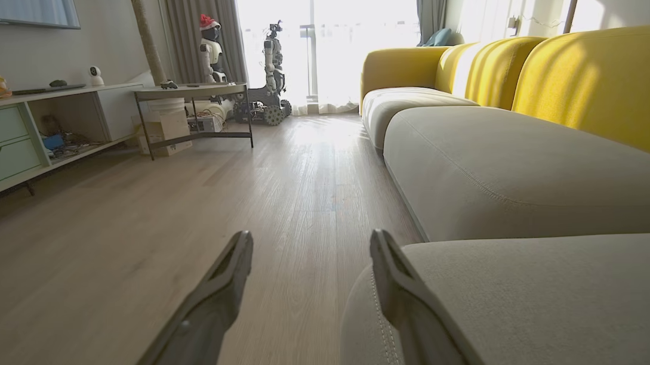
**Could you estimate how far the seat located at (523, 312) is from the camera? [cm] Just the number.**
27.6

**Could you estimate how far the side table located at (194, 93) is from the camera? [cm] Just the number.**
188.1

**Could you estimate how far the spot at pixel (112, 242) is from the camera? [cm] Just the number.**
109.8

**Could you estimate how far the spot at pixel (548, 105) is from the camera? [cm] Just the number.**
121.5

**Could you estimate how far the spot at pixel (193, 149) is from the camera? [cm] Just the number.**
234.7

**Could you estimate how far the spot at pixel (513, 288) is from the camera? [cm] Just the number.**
30.6

